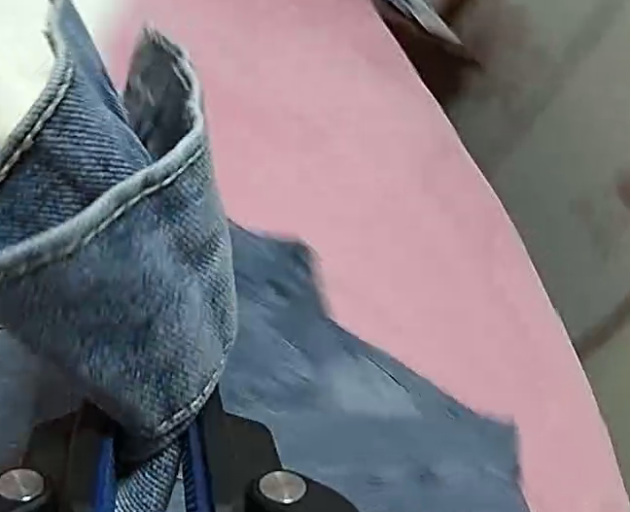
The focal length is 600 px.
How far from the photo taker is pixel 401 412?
533 millimetres

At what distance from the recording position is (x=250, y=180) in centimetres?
64.6

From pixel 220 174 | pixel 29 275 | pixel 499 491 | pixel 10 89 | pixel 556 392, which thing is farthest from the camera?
pixel 556 392

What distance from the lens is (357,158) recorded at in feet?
2.702

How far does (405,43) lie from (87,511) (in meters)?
1.871

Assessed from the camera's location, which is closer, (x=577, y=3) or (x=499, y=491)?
(x=499, y=491)

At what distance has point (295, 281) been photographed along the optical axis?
523 mm

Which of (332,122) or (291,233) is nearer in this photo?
(291,233)

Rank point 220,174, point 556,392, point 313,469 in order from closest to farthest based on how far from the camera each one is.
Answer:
point 313,469 → point 220,174 → point 556,392

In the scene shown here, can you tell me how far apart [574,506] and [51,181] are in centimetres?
67.5

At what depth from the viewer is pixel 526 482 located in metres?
0.564

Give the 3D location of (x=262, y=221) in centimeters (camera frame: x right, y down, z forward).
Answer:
(-5.3, -3.6, 60.9)

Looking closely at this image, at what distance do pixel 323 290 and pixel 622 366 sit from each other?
113.3 cm

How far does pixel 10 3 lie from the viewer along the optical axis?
1.206 ft

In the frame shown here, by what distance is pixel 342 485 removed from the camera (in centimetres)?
43.5

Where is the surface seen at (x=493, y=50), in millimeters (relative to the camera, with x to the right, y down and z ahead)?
(673, -703, 1993)

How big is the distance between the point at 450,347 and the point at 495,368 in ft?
0.243

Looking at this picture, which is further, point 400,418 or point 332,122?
point 332,122

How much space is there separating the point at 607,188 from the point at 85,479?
168.2 cm

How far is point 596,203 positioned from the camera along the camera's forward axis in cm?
153.7

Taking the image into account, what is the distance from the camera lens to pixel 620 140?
1493 millimetres

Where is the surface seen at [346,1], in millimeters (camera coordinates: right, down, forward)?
(106, -623, 1403)

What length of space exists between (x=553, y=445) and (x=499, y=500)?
176mm
